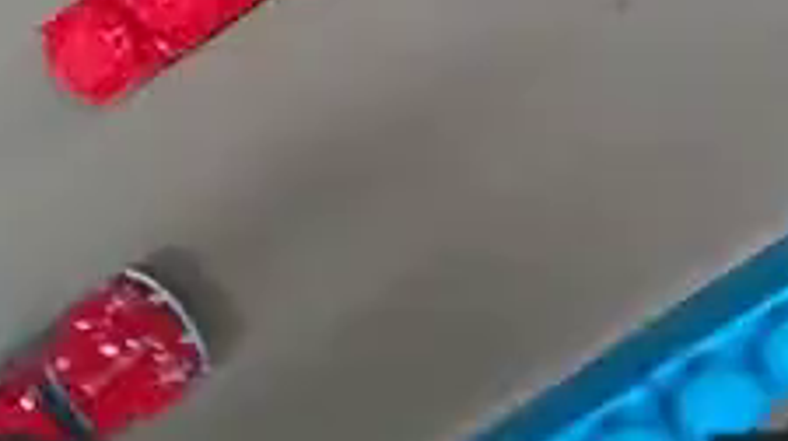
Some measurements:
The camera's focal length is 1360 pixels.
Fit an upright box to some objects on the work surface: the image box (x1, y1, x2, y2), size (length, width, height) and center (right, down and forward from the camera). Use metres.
1. red cylindrical object: [42, 273, 207, 438]; [0.043, 0.043, 0.034]; [-0.087, 0.039, 0.469] m

